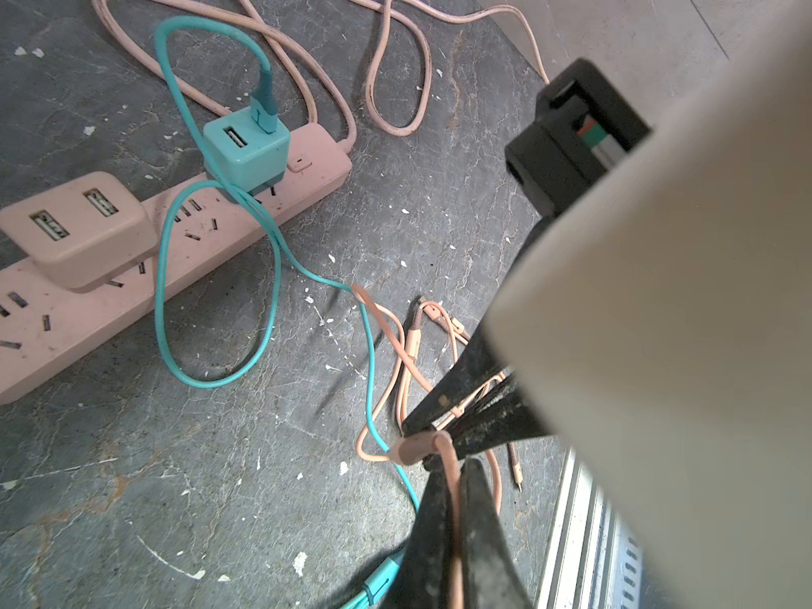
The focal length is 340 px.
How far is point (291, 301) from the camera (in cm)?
24.7
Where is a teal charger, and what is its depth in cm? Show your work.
Pixel: (249, 153)
Endpoints: (216, 166), (288, 129)
Size in the image = √((288 - 216)² + (166 - 129)²) = 81 px
Real size ≈ 4.4 cm
Distance = focal length · real size / size in the image = 340 · 4.4 / 81 = 18.5 cm
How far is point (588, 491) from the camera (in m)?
0.348
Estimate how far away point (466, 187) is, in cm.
37.6
